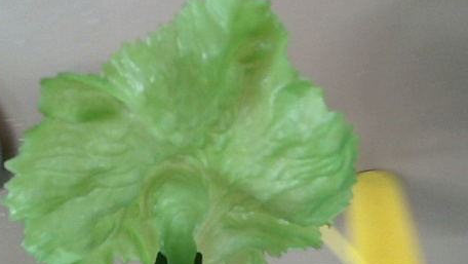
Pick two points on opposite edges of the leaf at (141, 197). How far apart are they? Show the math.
True size ≈ 13.2 cm
Opposite edges: (36, 259), (322, 94)
Size in pixels = √((322 − 36)² + (259 − 94)²) = 330 px
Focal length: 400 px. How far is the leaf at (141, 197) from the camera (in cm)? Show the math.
Depth = focal length × true size ÷ size in pixels = 400 × 13.2 ÷ 330 = 16.0 cm
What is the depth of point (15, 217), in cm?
16.0
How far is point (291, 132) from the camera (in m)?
0.15
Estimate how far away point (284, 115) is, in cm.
14.8
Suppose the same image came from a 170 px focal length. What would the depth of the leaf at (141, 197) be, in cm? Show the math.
Depth = focal length × true size ÷ size in pixels = 170 × 13.2 ÷ 330 = 6.8 cm
